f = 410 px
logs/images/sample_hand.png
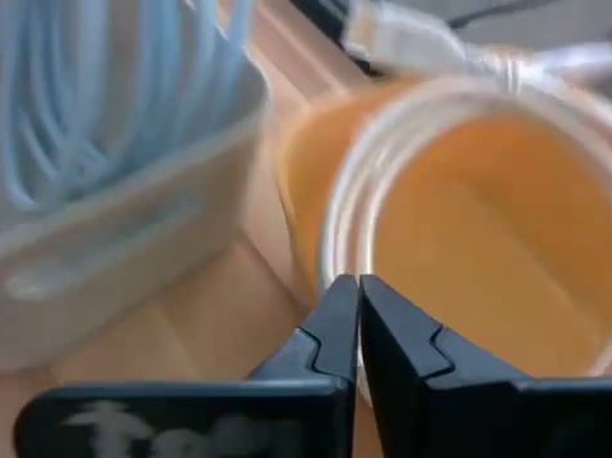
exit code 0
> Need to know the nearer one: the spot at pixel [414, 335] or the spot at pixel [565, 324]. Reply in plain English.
The spot at pixel [414, 335] sits closer.
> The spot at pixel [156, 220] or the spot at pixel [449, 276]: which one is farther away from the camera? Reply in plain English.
It would be the spot at pixel [449, 276].
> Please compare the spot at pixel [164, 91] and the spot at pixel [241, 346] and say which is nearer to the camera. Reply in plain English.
The closer one is the spot at pixel [164, 91].
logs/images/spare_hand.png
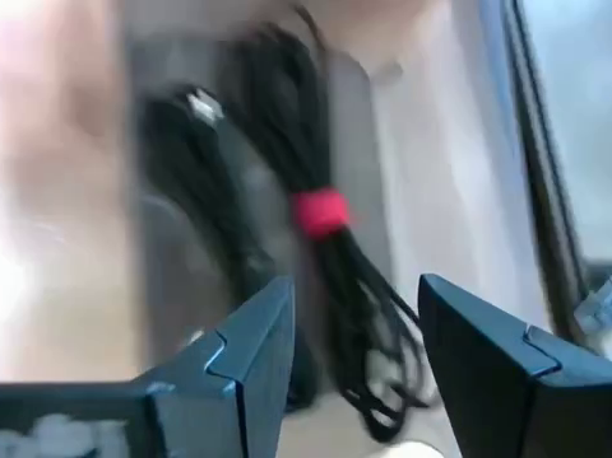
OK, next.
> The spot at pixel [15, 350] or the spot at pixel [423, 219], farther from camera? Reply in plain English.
Looks like the spot at pixel [423, 219].
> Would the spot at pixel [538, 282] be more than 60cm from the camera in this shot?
No.
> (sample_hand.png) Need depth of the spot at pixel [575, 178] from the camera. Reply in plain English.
That's 17.6cm.
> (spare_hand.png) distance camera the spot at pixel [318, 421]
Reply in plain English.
It's about 17.3cm away.
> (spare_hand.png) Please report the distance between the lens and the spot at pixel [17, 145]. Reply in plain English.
It's about 16.3cm away.
